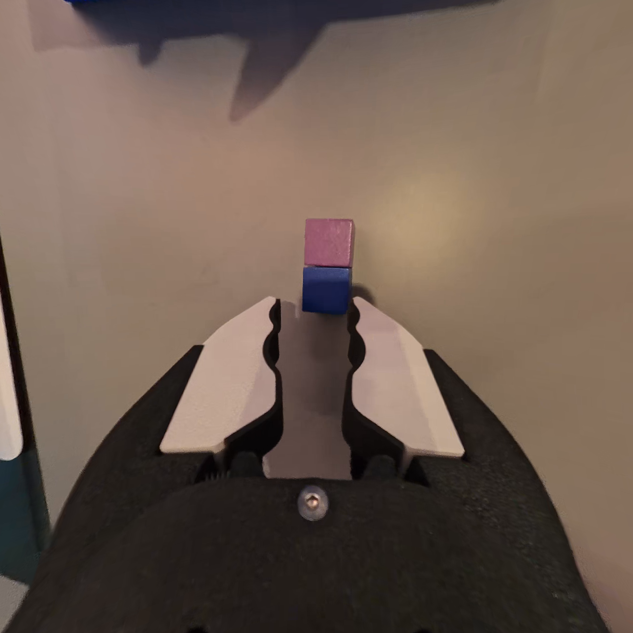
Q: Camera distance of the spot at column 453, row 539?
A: 45 millimetres
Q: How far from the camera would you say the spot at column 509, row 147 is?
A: 137 millimetres
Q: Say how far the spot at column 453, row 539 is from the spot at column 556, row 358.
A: 151 millimetres
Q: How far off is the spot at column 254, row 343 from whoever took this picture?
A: 94 millimetres
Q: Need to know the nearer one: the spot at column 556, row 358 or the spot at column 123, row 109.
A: the spot at column 556, row 358
